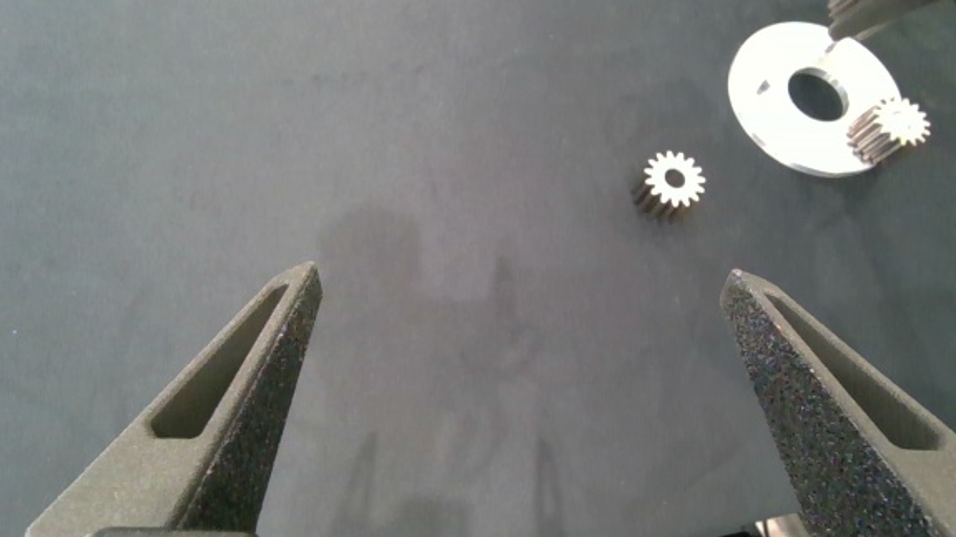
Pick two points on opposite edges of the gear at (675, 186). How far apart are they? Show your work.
Actual size ≈ 3.7 cm
Edges: (647, 177), (698, 195)
Size in pixels = √((698 - 647)² + (195 - 177)²) = 54 px
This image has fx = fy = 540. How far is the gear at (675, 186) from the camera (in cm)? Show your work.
Depth = focal length × actual size / size in pixels = 540 × 3.7 / 54 = 37.0 cm
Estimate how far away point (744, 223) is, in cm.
39.1
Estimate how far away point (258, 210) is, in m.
0.356
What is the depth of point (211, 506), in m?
0.073
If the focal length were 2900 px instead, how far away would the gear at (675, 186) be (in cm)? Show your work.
Depth = focal length × actual size / size in pixels = 2900 × 3.7 / 54 = 198.7 cm
